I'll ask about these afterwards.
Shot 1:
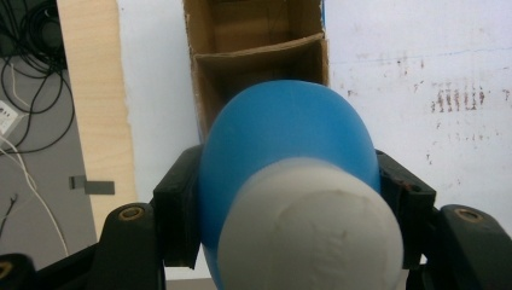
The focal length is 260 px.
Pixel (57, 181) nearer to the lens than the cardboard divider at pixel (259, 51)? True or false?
false
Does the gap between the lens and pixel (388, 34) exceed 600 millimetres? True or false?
false
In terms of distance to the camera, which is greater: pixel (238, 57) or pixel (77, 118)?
pixel (77, 118)
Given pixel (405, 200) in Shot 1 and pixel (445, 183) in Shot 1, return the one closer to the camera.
pixel (405, 200) in Shot 1
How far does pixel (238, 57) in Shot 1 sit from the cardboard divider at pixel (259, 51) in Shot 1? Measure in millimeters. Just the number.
18
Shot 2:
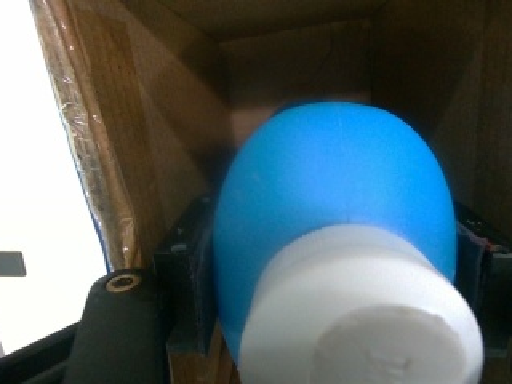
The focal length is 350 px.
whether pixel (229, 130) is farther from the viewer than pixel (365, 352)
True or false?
true
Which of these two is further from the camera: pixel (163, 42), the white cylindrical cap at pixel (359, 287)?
pixel (163, 42)
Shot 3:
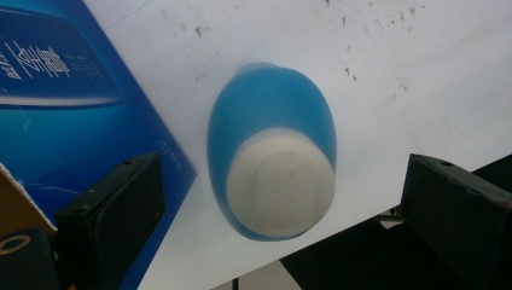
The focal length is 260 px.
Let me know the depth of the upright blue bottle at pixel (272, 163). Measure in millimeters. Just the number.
66
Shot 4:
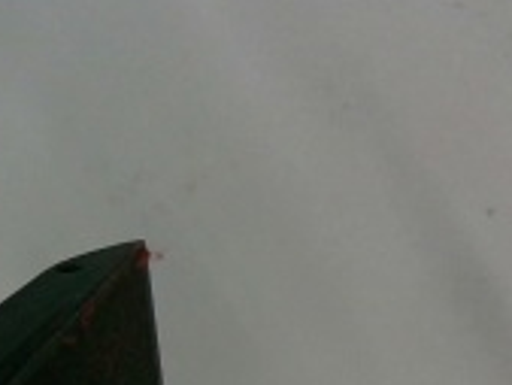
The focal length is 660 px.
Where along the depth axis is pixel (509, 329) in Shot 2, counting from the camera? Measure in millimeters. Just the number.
68
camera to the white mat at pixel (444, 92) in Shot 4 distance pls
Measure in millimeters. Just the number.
199
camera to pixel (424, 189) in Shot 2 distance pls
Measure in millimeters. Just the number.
73
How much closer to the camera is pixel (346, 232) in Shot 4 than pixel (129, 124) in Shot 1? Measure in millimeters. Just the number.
160
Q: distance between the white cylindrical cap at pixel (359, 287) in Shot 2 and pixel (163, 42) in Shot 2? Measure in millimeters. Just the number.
102
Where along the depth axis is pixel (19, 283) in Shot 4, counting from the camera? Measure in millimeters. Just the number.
235
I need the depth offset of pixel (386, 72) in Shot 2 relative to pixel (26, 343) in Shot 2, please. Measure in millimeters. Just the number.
-134
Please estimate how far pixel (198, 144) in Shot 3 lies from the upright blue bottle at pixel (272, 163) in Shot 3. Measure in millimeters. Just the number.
204
